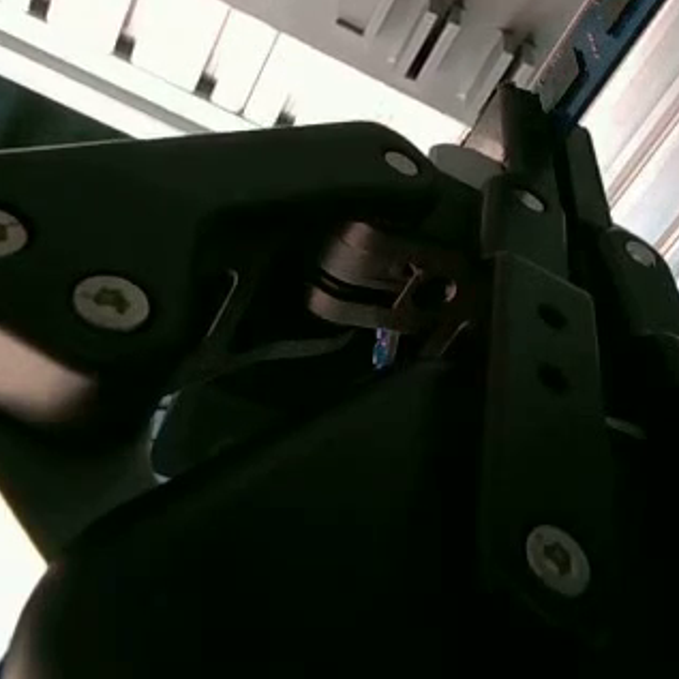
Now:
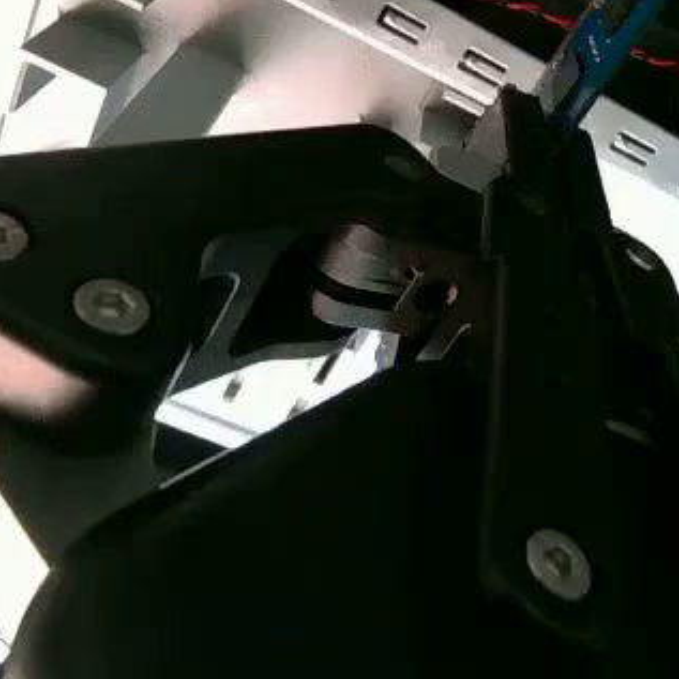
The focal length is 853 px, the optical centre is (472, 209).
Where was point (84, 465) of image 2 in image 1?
on the gripper
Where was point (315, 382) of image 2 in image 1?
hidden
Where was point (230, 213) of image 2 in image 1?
on the gripper
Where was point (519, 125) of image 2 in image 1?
on the gripper
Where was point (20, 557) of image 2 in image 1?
on the gripper
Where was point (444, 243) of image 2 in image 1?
on the gripper
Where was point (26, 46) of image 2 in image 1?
out of view
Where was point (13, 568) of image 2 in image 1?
on the gripper
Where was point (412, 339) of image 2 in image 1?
on the gripper
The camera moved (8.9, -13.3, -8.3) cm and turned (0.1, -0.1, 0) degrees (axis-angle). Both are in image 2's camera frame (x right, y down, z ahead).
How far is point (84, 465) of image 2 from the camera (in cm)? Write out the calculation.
Same point in image 1: it moves with the camera, so can't triangulate
Depth ≈ 7.4 cm
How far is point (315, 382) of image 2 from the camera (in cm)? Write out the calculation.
Same point in image 1: hidden, so can't triangulate
Depth ≈ 48.0 cm
